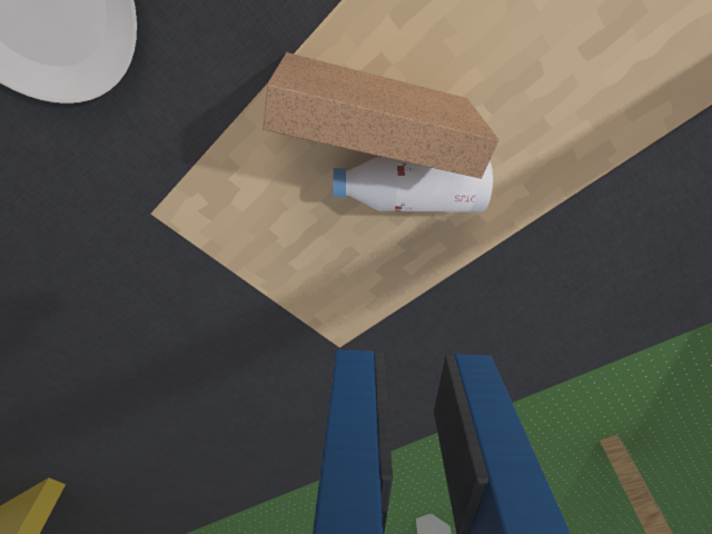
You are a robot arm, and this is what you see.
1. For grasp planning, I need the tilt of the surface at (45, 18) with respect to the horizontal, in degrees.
0°
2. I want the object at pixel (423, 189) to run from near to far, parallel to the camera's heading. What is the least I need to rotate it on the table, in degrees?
88°
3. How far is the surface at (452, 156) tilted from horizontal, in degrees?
0°
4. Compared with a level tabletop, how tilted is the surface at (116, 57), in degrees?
22°
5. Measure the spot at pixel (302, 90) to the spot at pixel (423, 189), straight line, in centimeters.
15.7 centimetres
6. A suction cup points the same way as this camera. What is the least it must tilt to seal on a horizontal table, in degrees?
37°
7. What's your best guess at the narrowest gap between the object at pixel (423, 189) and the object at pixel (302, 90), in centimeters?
1.8 centimetres
